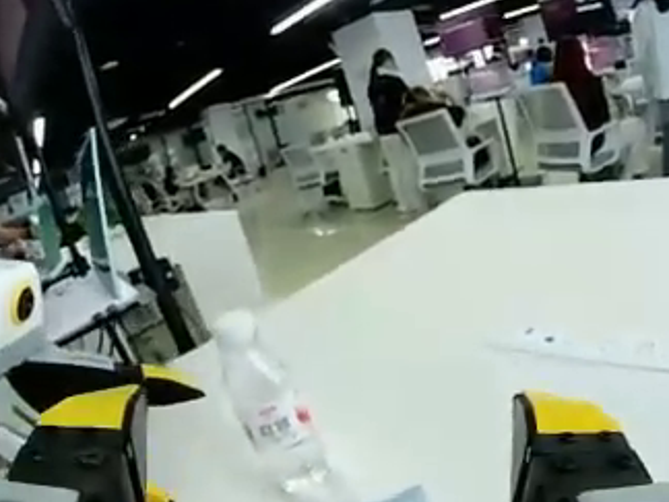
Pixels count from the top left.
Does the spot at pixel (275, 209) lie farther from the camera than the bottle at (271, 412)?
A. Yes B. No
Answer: A. Yes
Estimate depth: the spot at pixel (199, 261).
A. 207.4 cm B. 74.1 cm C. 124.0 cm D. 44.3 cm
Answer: A. 207.4 cm
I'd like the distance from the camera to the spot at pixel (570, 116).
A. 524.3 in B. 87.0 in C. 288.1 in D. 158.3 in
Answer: B. 87.0 in
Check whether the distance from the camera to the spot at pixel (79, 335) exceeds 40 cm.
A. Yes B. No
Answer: A. Yes
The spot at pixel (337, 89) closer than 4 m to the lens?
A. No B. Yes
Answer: A. No
